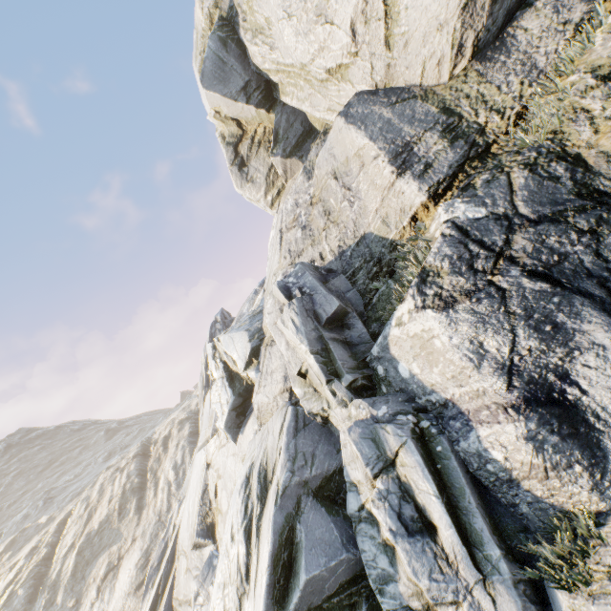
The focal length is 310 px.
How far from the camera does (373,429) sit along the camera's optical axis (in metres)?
5.22

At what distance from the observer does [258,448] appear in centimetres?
909

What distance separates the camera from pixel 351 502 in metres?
5.37

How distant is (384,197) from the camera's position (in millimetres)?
7246

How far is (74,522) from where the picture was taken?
2916 centimetres

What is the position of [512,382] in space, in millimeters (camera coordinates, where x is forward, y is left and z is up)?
(4078, -2759, -1026)

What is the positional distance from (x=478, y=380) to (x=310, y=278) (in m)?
4.43

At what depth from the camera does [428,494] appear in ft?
14.1

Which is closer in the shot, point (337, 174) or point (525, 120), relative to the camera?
point (525, 120)

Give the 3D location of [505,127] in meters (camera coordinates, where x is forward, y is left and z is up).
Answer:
(5.95, -3.89, 3.47)

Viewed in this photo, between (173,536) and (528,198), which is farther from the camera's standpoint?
(173,536)

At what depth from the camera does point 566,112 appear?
5.09 metres

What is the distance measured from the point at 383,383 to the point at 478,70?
704 centimetres

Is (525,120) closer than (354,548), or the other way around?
(354,548)

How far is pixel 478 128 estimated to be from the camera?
246 inches

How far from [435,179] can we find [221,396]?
435 inches

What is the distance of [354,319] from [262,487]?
4.78 metres

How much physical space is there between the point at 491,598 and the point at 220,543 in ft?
35.2

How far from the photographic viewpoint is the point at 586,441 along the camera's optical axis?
11.2 ft

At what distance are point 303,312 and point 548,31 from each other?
7108 millimetres

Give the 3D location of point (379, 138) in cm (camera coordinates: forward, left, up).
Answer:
(769, -186, 419)

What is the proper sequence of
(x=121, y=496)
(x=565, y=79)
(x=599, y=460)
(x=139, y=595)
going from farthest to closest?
(x=121, y=496) > (x=139, y=595) > (x=565, y=79) > (x=599, y=460)

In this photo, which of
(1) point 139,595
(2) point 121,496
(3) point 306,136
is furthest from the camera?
(2) point 121,496
